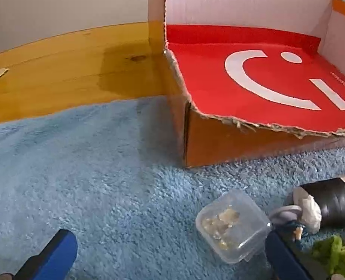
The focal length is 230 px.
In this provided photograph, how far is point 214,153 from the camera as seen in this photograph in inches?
5.28

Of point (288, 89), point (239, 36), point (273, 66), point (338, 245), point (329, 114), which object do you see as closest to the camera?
point (338, 245)

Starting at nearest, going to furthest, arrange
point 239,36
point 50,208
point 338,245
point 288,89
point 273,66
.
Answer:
point 338,245, point 50,208, point 288,89, point 273,66, point 239,36

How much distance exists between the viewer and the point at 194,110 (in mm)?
111

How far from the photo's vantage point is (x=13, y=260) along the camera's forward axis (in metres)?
0.098

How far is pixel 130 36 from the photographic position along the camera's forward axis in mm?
328

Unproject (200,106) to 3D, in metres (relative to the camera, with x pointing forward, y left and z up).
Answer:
(0.188, -0.023, 0.028)

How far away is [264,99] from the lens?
7.80 inches

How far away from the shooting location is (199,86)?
0.212 meters

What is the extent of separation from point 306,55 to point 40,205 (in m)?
0.371

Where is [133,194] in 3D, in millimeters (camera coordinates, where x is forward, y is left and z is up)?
(132, 23, -32)

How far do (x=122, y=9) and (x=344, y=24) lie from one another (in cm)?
118.0

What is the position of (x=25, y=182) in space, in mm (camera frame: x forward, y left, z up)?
(136, 104, -28)

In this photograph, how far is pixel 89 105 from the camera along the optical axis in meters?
0.190

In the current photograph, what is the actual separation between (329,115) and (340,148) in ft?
0.133

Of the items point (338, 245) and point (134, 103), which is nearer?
point (338, 245)

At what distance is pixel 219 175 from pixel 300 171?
0.201 feet

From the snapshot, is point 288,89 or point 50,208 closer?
point 50,208

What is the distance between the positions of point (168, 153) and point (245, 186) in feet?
0.181

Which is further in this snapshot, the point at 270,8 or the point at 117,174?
the point at 270,8

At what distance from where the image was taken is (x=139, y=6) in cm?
112.5

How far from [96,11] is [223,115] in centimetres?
126.6

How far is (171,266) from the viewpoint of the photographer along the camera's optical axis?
10.3cm
